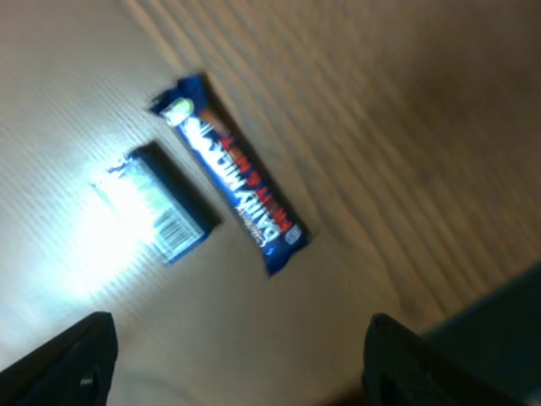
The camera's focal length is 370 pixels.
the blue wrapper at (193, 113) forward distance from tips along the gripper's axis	0.159 metres
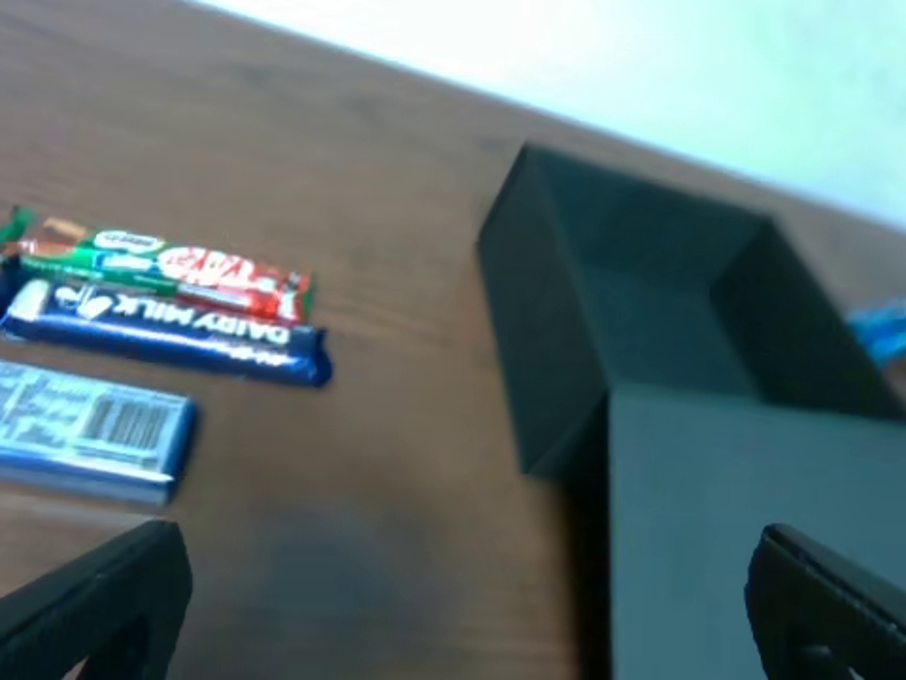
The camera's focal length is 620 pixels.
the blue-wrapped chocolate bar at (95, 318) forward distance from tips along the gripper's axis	0.159 metres
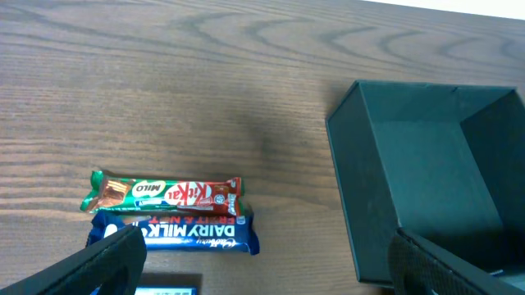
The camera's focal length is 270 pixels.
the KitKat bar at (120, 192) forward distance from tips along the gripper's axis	0.119 metres
